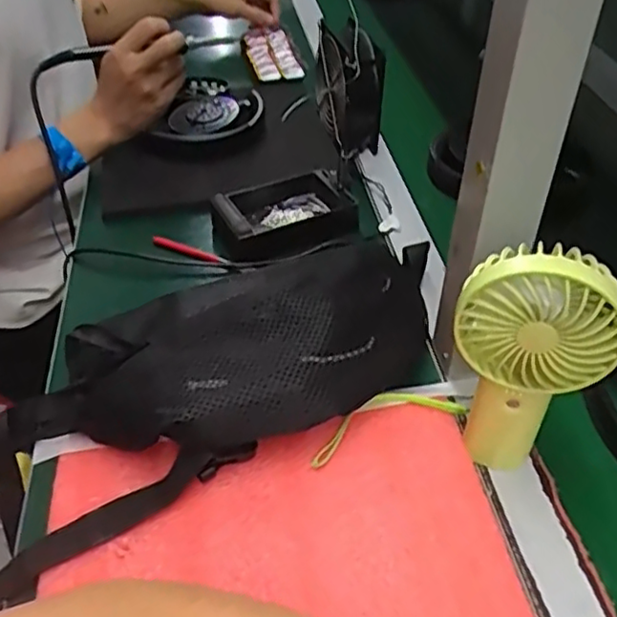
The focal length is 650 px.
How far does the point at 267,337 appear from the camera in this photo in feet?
1.467

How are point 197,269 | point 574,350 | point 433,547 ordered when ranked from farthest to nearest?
point 197,269 → point 433,547 → point 574,350

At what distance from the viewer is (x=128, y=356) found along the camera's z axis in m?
0.457

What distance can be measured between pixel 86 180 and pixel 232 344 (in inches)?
16.16

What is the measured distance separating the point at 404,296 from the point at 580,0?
0.870 feet

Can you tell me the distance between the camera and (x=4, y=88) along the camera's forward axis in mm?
702

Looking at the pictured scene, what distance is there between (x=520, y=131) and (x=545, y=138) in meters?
0.017

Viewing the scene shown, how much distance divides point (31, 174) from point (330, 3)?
98.7 centimetres

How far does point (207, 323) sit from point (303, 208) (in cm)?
23.2

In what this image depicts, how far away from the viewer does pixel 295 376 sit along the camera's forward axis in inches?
16.83

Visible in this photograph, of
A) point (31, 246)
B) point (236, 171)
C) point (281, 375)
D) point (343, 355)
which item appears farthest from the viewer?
point (31, 246)

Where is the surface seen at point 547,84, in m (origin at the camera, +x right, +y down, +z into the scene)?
(0.125, -0.117, 0.342)

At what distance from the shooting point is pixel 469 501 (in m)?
0.409

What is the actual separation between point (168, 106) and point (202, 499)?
485 millimetres

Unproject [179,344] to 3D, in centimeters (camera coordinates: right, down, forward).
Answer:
(-9.2, 2.5, 46.3)

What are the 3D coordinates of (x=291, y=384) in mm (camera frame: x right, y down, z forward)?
(-11, 49, 424)

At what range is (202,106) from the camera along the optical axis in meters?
0.772

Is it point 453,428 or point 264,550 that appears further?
point 453,428

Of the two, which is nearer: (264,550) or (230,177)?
(264,550)

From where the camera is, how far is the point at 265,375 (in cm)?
42.3

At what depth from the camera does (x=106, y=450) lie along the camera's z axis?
442 mm

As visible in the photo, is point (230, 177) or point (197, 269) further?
point (230, 177)

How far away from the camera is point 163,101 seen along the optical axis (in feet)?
2.349
